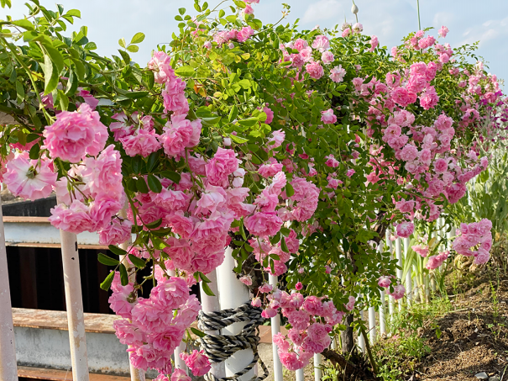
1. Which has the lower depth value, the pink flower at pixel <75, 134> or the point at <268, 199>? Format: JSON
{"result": "pink flower at pixel <75, 134>"}
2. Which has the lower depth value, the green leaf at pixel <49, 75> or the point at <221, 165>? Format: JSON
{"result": "green leaf at pixel <49, 75>"}
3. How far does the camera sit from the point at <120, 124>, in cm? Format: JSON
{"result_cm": 59.8}
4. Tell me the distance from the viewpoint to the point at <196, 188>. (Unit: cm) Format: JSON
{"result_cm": 60.7}
